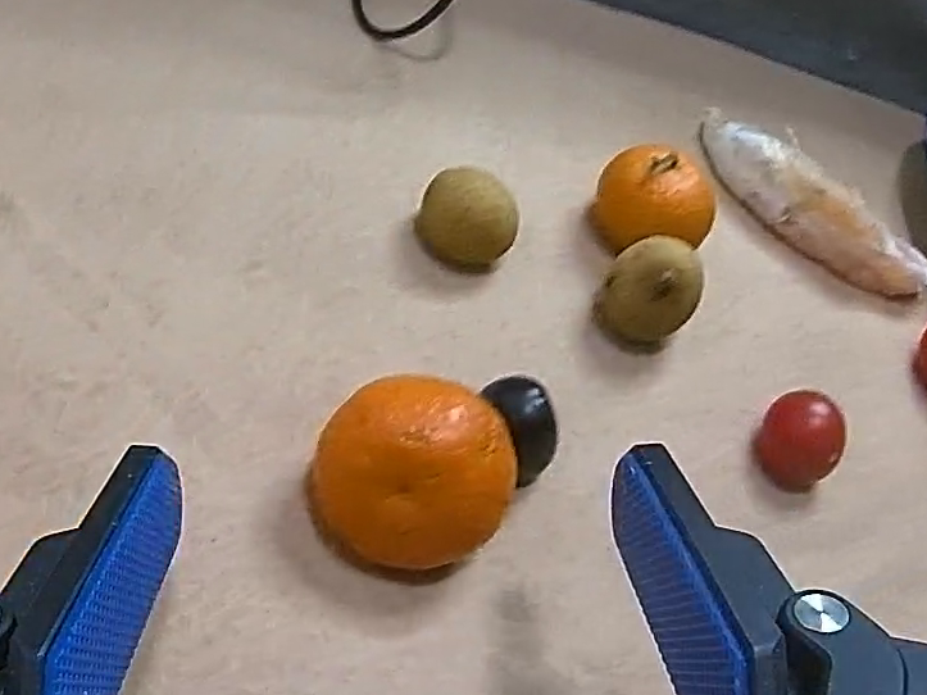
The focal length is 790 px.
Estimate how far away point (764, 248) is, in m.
0.249
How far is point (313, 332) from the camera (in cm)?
19.0
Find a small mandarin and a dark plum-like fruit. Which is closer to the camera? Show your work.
Small mandarin: pixel (654, 196), depth ~ 21.5 cm
Dark plum-like fruit: pixel (526, 421), depth ~ 16.9 cm
Compare the depths: 16.9 < 21.5
Closer to the camera: dark plum-like fruit
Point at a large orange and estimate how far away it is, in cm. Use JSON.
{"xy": [414, 472], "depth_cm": 14.3}
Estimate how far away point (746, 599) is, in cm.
7.8
